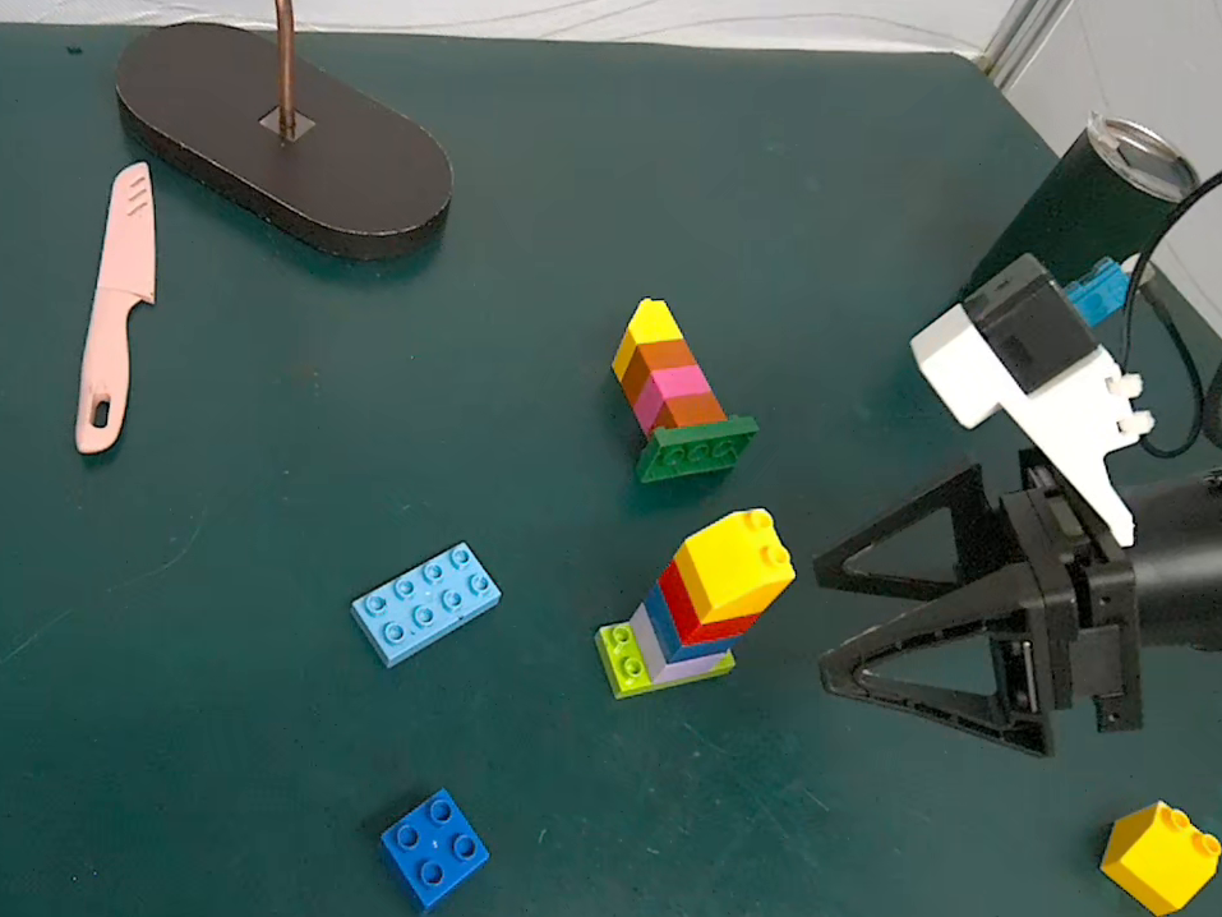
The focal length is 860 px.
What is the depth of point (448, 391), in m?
0.471
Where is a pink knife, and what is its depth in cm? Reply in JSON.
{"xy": [118, 307], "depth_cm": 44.5}
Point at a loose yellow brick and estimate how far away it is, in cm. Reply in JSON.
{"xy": [1162, 858], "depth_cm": 39.7}
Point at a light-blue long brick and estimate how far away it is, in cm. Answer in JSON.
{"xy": [427, 602], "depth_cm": 39.5}
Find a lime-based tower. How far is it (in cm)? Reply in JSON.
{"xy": [702, 617], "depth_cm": 34.9}
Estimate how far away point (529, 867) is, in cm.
35.7
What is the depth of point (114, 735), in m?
0.346
